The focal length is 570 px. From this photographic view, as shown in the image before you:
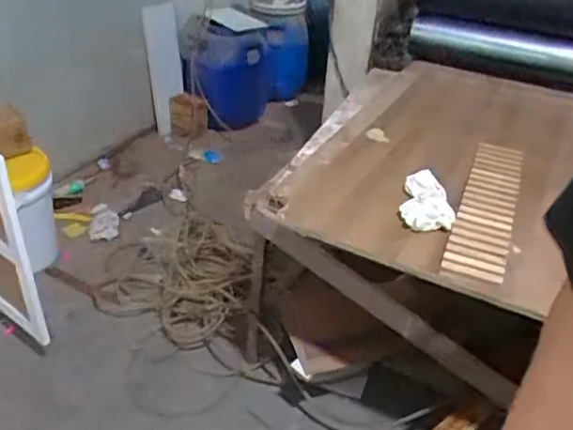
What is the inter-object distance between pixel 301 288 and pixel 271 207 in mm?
489

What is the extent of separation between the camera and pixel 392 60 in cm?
188.0

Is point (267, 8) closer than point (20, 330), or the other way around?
point (20, 330)

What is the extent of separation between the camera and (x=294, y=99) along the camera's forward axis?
2.673 meters

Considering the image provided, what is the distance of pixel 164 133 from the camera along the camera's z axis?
2665mm

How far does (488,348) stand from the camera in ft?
4.302

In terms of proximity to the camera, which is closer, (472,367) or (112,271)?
(472,367)

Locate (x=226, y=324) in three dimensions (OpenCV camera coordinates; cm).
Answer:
(-18.2, 33.5, 174.4)

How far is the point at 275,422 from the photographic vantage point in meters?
1.550

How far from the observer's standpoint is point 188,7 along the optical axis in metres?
2.177

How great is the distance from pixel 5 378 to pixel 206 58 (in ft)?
3.989

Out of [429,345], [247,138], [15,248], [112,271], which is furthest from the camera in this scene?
[247,138]

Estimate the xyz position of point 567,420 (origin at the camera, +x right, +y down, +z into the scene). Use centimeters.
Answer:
(18.7, 13.7, 37.9)

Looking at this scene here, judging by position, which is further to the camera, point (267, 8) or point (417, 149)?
point (267, 8)

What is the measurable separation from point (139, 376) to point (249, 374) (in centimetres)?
32.3

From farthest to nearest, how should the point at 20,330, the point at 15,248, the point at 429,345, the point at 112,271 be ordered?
the point at 112,271 → the point at 20,330 → the point at 15,248 → the point at 429,345

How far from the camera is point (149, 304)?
6.091ft

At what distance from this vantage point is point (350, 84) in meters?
2.106

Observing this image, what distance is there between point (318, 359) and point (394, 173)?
20.33 inches

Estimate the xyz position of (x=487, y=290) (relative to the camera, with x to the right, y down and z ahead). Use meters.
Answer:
(0.359, 0.135, 1.020)

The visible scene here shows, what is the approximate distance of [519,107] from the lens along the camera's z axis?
1756mm

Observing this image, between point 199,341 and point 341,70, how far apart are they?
1019mm

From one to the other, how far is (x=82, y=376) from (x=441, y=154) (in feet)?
3.941
